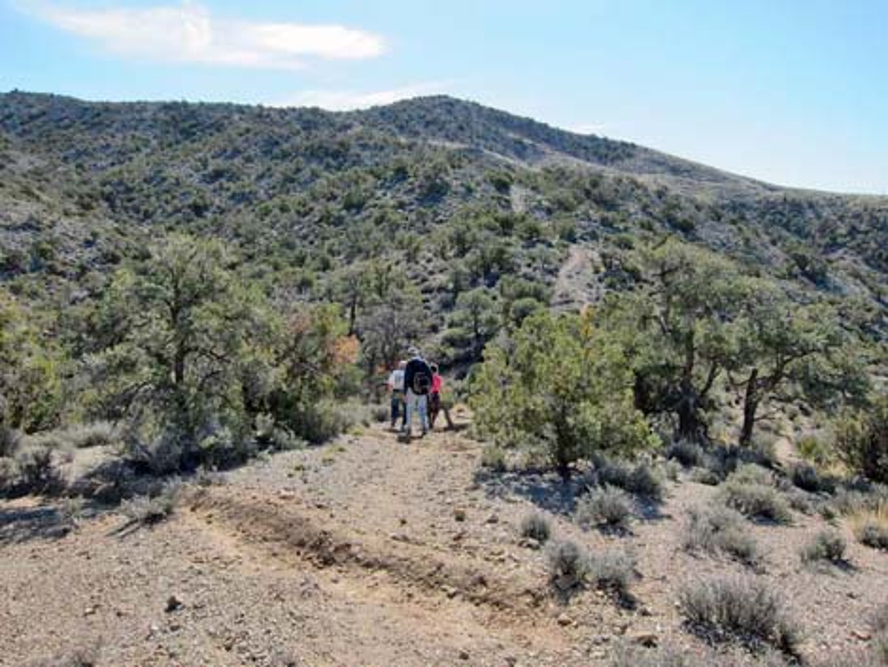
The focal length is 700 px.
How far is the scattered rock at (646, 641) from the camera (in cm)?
659.8
